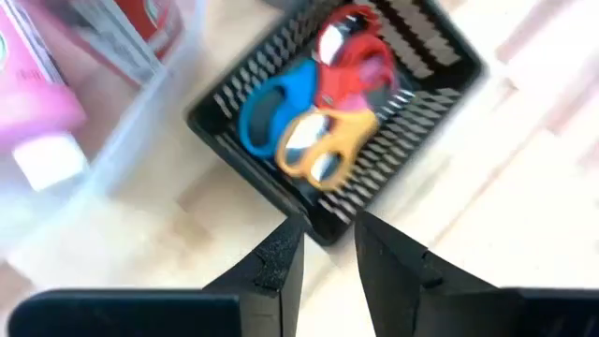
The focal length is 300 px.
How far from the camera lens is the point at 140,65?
0.13 meters

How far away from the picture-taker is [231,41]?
20.8 centimetres

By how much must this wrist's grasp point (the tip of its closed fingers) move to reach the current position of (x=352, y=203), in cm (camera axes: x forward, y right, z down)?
(8.3, 2.2, 0.1)

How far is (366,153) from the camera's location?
0.22 metres

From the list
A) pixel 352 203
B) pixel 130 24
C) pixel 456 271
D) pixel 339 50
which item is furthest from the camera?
pixel 339 50

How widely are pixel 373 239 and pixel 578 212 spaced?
31.3 centimetres

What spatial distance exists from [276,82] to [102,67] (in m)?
0.11

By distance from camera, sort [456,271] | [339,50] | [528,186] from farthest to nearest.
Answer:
[528,186], [339,50], [456,271]

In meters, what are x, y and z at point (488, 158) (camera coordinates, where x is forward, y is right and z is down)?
(0.259, 0.160, -0.011)

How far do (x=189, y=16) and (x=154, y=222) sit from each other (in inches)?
5.55

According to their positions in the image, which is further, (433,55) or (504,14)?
(504,14)

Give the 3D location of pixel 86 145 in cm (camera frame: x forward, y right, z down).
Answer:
(19.4, -13.9, -1.7)

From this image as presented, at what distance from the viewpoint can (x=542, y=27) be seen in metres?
0.26

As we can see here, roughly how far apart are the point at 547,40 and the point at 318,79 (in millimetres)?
219

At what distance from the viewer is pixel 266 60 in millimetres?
182

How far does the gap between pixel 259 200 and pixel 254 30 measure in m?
0.12

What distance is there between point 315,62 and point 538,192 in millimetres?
234

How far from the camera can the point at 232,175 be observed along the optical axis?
21.5 centimetres

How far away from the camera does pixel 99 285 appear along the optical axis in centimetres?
20.1

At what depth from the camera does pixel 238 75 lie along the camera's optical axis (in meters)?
0.17

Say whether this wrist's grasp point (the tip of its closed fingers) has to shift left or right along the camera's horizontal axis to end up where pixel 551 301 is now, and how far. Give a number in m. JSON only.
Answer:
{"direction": "right", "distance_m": 0.019}

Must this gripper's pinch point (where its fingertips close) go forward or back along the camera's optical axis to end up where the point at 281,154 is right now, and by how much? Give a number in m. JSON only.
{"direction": "forward", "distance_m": 0.098}

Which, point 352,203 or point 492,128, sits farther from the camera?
point 492,128

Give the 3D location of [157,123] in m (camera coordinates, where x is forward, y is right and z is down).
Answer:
(0.202, -0.097, -0.032)

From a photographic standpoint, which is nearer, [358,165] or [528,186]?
[358,165]

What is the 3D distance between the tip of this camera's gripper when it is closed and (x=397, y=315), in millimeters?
43

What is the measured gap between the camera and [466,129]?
25.3 centimetres
